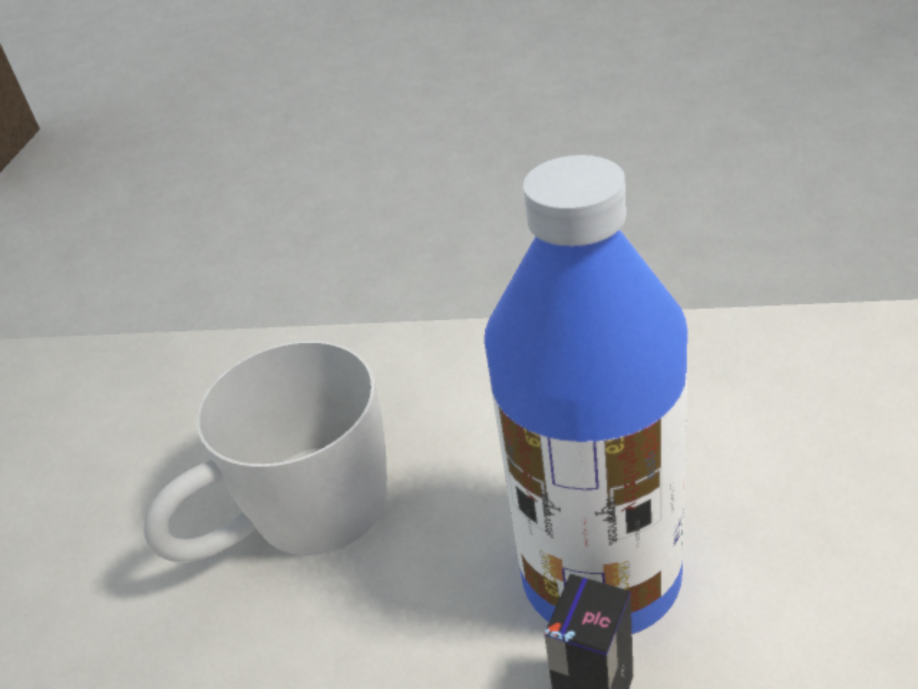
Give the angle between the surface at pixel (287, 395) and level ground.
85 deg

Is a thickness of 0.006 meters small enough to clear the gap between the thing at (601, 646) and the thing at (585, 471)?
yes

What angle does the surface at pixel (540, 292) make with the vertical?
29 deg

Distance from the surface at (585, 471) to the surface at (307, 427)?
0.193 meters

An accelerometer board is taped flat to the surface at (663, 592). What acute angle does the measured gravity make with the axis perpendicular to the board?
89 deg

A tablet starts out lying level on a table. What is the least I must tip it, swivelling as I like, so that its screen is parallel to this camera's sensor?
51 deg

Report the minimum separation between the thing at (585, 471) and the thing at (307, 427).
0.064 meters

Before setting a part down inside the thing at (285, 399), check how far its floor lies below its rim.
0.062 meters

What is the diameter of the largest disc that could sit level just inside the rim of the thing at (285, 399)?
0.075 meters

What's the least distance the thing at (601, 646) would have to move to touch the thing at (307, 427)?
0.109 meters

